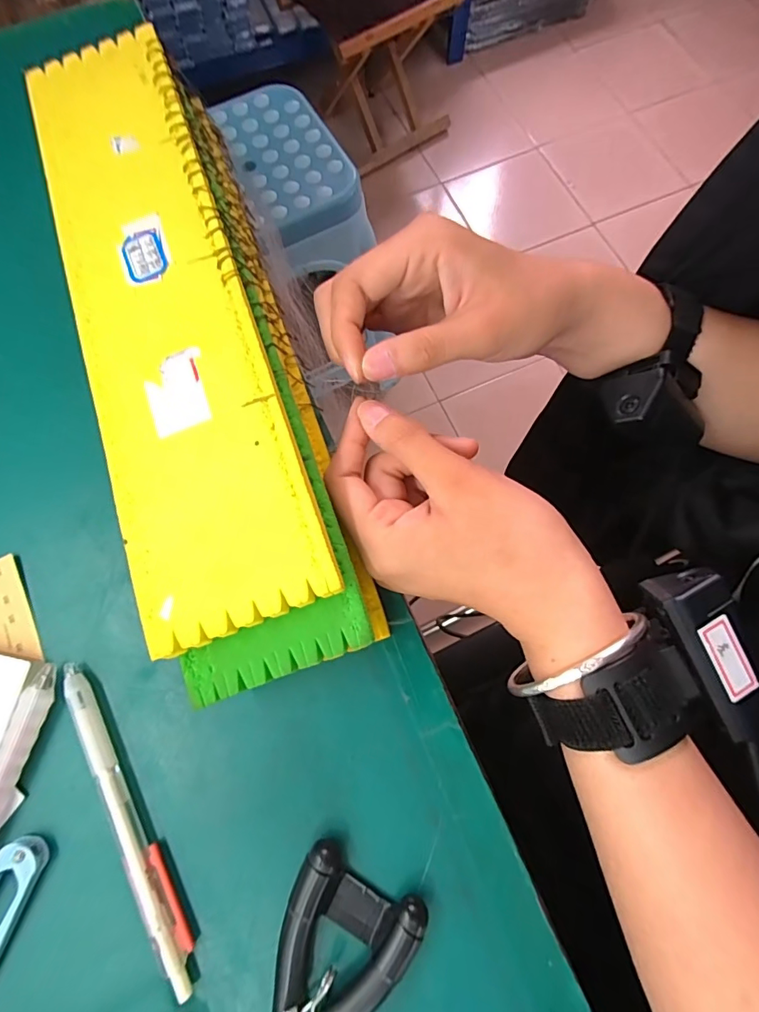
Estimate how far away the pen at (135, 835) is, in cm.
20.5
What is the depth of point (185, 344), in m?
0.220
